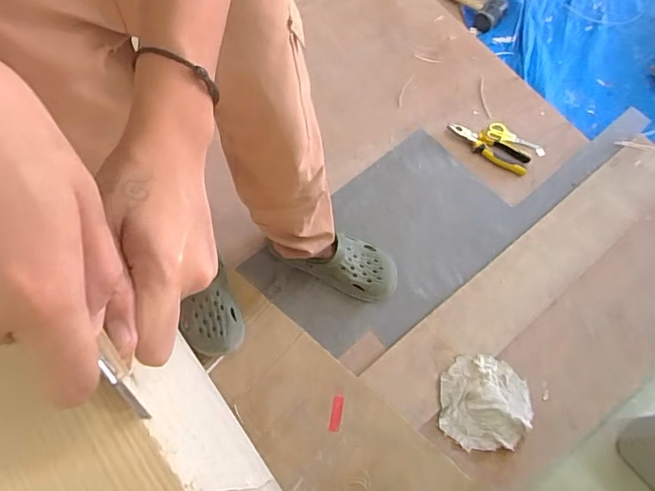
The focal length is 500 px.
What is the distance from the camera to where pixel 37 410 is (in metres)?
0.18

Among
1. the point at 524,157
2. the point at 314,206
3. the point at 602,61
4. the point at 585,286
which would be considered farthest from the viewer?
the point at 602,61

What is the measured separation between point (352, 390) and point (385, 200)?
0.44 metres

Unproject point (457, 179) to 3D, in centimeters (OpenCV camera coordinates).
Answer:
(30.6, -15.5, 118.0)

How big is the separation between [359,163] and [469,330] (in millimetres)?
456

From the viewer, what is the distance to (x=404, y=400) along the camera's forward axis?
3.085 feet

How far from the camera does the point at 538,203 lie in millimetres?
1154

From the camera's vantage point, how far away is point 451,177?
1.18 metres

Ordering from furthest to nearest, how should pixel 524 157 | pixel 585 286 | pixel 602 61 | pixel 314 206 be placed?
pixel 602 61 > pixel 524 157 > pixel 585 286 > pixel 314 206

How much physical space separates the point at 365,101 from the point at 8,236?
3.903 feet

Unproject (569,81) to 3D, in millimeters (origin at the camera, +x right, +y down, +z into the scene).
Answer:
(695, -471, 1452)

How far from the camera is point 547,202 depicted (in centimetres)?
115.6

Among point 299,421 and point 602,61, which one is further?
point 602,61

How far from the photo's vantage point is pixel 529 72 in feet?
4.67

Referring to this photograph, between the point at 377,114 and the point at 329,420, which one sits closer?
the point at 329,420

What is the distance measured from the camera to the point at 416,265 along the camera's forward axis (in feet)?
3.55

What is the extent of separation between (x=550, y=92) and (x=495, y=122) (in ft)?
0.94

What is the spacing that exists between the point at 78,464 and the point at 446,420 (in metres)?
0.86

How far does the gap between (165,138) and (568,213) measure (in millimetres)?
1083

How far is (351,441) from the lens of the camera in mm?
905

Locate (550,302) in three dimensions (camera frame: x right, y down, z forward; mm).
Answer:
(464, 118, 1053)

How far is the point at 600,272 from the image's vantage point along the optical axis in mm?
1070
